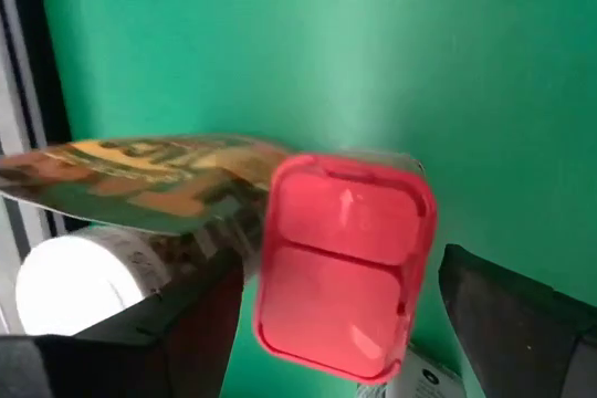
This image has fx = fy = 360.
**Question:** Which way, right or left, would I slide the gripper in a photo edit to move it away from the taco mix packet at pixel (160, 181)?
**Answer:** right

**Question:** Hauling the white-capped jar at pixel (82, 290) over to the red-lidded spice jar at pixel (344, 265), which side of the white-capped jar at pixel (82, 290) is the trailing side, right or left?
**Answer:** left

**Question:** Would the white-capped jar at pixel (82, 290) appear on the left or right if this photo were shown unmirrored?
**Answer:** left

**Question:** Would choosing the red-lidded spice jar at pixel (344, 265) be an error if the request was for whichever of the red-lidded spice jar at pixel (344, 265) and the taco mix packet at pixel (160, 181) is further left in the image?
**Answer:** yes

